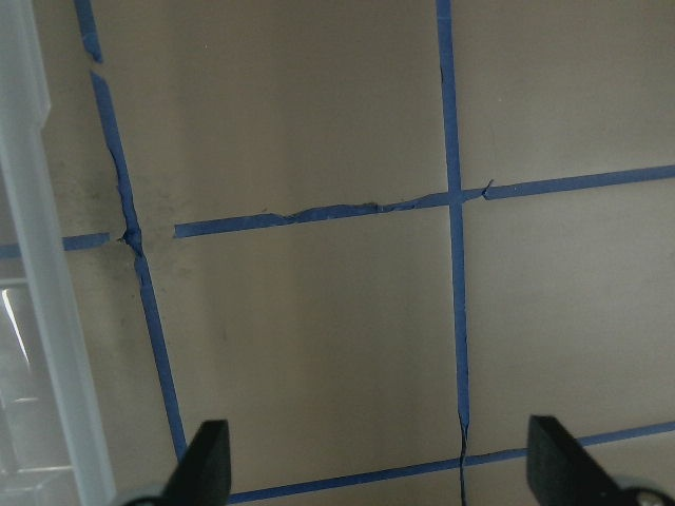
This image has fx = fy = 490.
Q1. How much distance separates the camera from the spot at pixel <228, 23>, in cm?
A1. 32.5 centimeters from the camera.

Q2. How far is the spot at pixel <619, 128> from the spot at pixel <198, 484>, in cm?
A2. Just about 38.5 centimeters.

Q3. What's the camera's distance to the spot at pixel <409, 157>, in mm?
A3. Roughly 361 millimeters from the viewpoint.

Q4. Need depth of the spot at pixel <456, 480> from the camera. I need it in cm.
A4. Maybe 43.9 centimeters.

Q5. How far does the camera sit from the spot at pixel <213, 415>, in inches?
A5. 15.6 inches from the camera.

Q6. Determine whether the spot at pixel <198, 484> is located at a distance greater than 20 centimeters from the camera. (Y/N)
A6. N.

